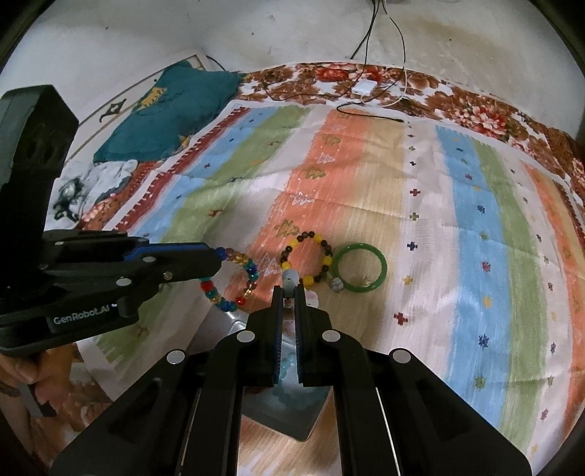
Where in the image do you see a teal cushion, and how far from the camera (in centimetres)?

x=172, y=110, 60 centimeters

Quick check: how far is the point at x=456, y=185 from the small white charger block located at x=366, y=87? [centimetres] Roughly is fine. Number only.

56

